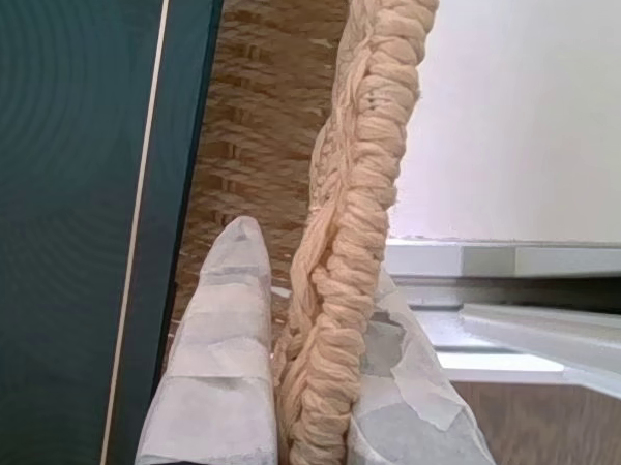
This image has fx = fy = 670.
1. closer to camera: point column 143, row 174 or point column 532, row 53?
point column 143, row 174
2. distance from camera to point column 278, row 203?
0.174 m
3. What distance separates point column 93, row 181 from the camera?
0.179 m
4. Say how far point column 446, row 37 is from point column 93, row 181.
0.126 m
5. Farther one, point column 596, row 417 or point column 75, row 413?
point column 596, row 417
